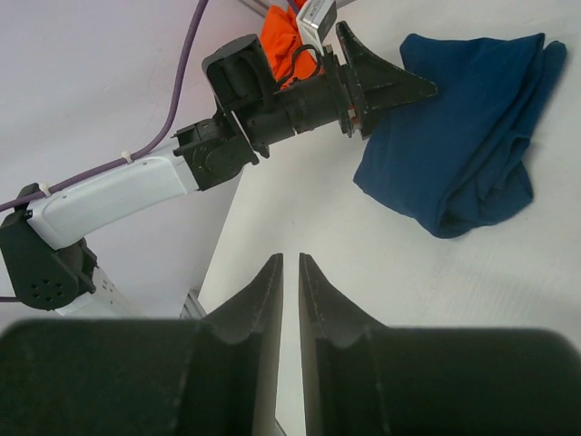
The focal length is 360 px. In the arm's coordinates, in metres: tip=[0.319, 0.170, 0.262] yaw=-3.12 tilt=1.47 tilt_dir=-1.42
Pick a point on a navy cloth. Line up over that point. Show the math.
Navy cloth: at (442, 163)
Where the gripper would land: (539, 340)
Gap right in the image ≈ -0.011 m
Gap up in the image ≈ 0.157 m
Image right, in the arm's axes = (cos(yaw), sin(yaw)) = (cos(-3.12), sin(-3.12)) = (-1.000, -0.022)
Image up, in the arm's axes = (-sin(yaw), cos(yaw)) = (0.022, -1.000)
Move = gap right × image right + gap up × image up = -0.011 × (-1.000, -0.022) + 0.157 × (0.022, -1.000) = (0.014, -0.157) m
New position = tip + move = (0.319, 0.170) + (0.014, -0.157) = (0.333, 0.013) m
Distance to move = √(0.014² + (-0.157)²) = 0.158 m
Lined up before the move (within 0.02 m)? 0.158 ≥ 0.02, so no
